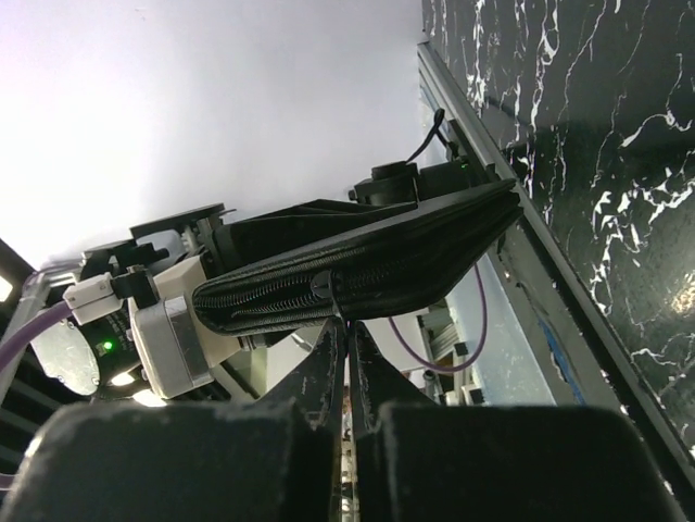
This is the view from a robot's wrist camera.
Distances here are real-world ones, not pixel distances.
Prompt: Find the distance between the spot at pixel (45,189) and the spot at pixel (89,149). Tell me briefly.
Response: Best guess: 145 mm.

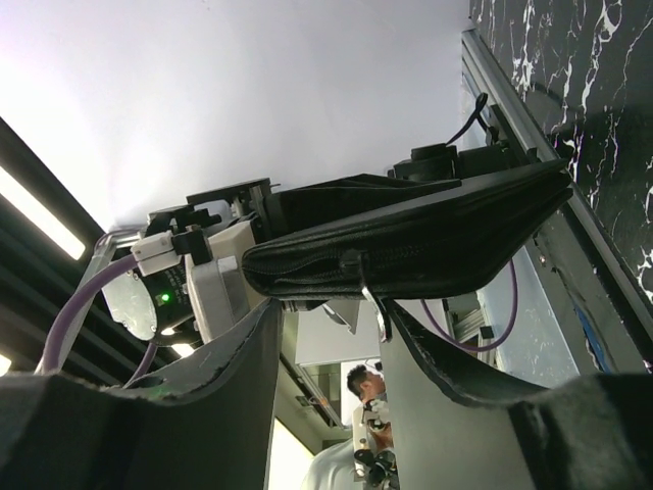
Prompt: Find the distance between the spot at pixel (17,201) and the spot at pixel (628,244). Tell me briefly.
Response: Best guess: 2332 mm.

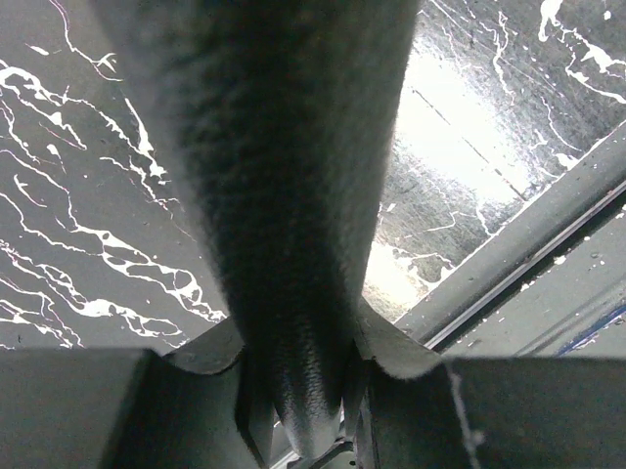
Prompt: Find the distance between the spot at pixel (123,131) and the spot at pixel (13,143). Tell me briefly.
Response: Best guess: 79 mm.

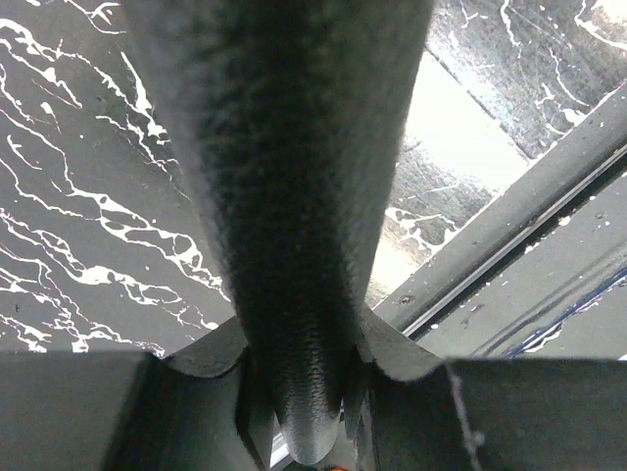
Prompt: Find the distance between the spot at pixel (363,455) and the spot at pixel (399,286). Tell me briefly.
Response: Best guess: 210 mm.

